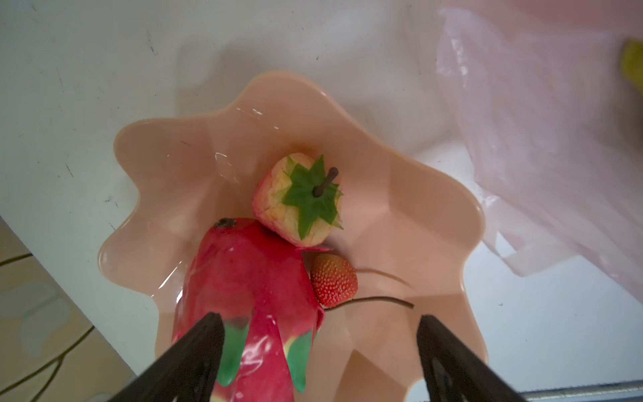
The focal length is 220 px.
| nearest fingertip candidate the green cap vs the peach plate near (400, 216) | the green cap |
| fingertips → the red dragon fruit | 48 mm |
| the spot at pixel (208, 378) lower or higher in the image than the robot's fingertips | lower |
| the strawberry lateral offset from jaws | 9 mm to the right |
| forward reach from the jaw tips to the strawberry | 60 mm |
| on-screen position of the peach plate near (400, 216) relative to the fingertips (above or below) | above |
